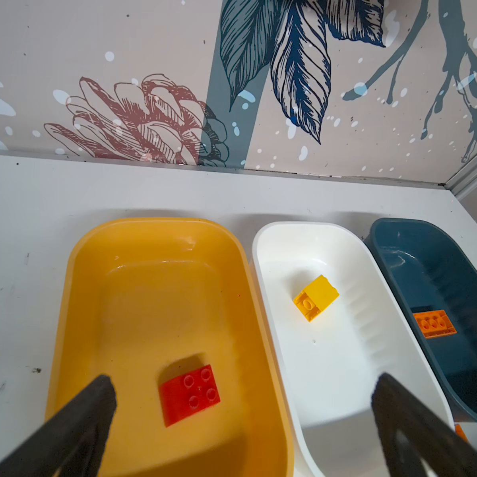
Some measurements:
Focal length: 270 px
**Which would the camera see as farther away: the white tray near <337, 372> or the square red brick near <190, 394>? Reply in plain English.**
Of the white tray near <337, 372> and the square red brick near <190, 394>, the more distant from the viewpoint is the white tray.

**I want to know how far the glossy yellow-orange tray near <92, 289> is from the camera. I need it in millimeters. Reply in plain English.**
The glossy yellow-orange tray near <92, 289> appears at a camera distance of 268 mm.

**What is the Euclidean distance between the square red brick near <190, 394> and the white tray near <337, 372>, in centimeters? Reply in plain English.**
Going straight from the square red brick near <190, 394> to the white tray near <337, 372> covers 17.0 cm.

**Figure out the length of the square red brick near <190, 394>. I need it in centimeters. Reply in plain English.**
Measured end to end, the square red brick near <190, 394> is approximately 4.9 cm.

